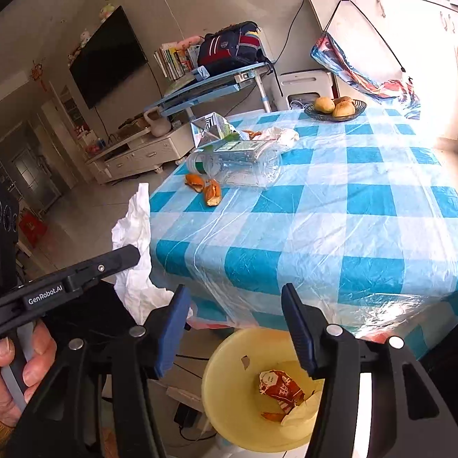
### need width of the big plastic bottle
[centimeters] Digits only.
6.2

